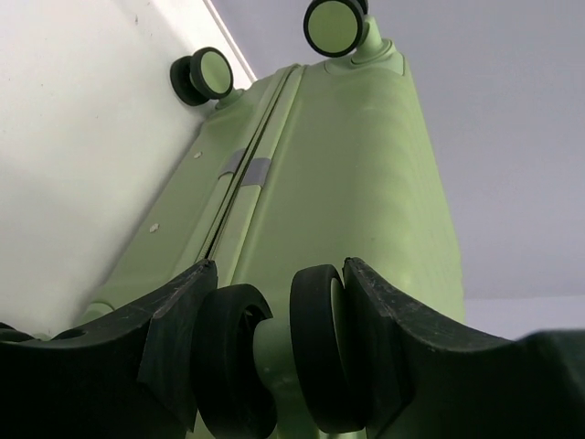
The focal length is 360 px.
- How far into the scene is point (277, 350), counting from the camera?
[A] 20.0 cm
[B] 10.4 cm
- [B]
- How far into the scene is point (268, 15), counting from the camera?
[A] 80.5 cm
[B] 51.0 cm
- [B]
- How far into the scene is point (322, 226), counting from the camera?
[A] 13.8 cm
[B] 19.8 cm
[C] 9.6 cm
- [B]
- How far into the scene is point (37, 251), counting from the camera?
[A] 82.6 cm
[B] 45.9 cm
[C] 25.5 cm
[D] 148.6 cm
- [C]
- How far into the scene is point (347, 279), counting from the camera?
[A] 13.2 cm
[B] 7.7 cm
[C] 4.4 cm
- [A]
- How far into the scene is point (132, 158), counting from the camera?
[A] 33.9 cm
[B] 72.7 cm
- [A]
